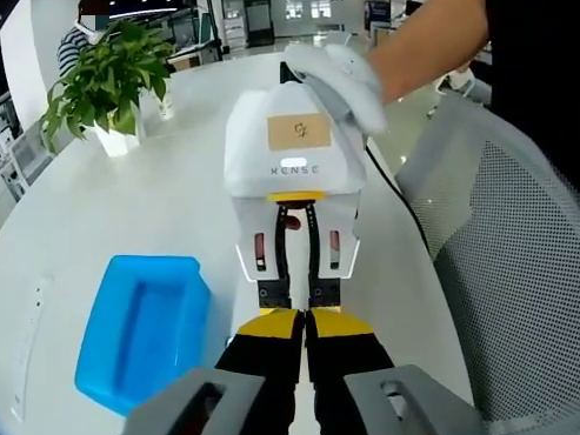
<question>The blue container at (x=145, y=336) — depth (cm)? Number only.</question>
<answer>19.7</answer>
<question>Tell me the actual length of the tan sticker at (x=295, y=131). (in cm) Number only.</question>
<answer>2.9</answer>
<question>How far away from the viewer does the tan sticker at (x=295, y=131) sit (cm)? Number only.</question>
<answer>11.6</answer>
